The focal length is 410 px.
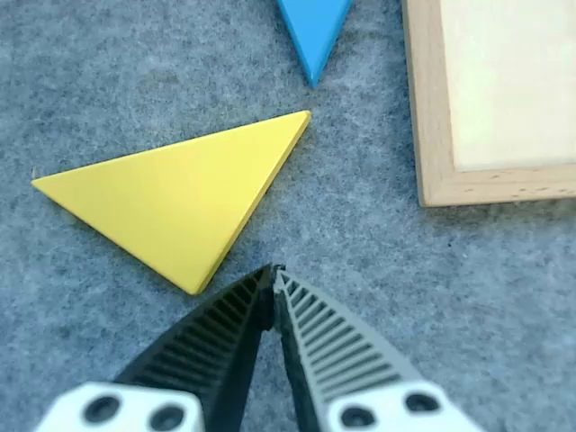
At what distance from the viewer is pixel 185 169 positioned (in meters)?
0.125

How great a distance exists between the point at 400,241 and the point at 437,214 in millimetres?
14

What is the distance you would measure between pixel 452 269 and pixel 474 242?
0.035 ft

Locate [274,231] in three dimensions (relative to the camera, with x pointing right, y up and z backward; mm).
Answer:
(-4, -5, -130)

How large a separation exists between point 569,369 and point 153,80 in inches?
6.19

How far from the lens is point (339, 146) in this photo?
0.129 m

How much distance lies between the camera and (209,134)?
0.134 meters

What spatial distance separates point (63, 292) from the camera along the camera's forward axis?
0.445 ft

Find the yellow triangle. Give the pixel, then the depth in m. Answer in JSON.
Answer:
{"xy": [178, 196], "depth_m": 0.124}

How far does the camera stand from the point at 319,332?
9.2 cm

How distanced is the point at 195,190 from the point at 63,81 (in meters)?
0.064

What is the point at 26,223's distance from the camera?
0.455ft

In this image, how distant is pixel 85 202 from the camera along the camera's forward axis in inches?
5.02

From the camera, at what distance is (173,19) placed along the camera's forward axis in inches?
5.40

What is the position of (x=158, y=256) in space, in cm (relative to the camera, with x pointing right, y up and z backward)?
(-3.9, -1.2, -12.3)
